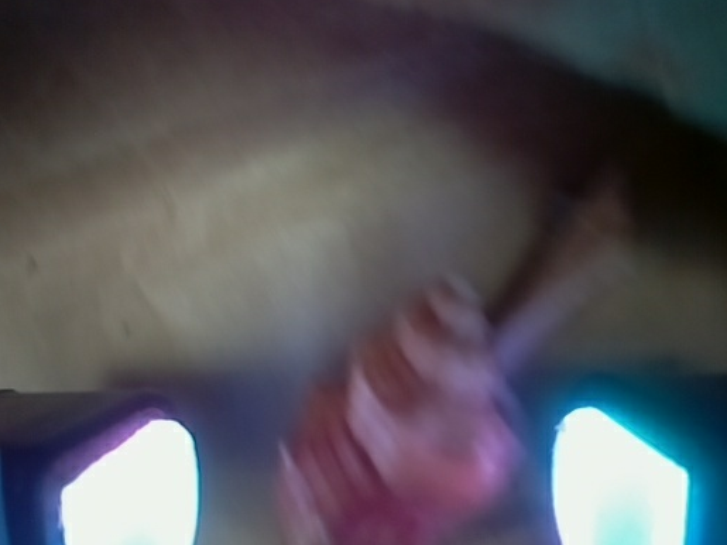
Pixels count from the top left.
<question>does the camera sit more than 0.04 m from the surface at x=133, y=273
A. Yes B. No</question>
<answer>A</answer>
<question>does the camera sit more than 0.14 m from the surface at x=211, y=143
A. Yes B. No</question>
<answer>B</answer>
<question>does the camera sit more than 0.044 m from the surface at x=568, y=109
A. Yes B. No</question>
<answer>A</answer>
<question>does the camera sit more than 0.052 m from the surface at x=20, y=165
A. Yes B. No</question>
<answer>A</answer>
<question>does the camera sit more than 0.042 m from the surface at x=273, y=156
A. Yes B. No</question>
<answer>A</answer>
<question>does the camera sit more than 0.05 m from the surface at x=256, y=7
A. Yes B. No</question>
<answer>A</answer>
